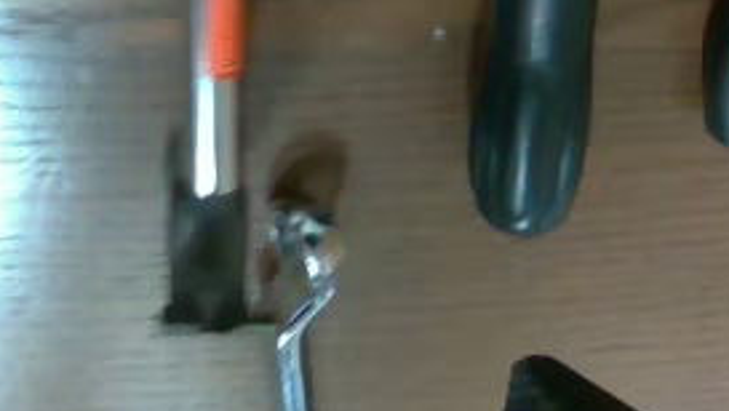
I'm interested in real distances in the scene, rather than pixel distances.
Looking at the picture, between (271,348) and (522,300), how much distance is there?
2.41 inches

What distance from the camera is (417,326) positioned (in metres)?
0.222

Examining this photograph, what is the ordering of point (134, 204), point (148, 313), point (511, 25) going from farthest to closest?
point (148, 313) > point (134, 204) > point (511, 25)

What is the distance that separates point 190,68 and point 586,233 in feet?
0.377

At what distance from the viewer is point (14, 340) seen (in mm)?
198

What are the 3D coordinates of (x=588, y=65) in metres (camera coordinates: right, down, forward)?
(0.039, -0.025, 0.164)

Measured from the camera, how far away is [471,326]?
22.6cm

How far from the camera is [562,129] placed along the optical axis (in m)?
0.166

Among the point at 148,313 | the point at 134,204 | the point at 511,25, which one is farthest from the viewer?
the point at 148,313

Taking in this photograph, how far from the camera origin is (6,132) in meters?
0.162

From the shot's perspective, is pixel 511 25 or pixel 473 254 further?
pixel 473 254

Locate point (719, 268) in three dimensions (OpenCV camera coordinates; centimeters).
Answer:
(8.2, 1.4, 23.0)

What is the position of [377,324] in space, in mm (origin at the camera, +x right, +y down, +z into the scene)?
(2, 28, 219)

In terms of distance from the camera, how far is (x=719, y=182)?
21.2 centimetres

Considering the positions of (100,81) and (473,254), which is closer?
(100,81)

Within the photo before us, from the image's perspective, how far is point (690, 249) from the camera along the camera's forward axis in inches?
8.79

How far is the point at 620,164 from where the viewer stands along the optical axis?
202 millimetres

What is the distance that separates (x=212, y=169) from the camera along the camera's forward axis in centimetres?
13.9

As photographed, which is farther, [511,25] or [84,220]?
[84,220]

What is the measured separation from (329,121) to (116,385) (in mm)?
91

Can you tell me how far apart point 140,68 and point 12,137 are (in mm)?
30

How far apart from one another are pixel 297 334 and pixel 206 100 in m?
0.093
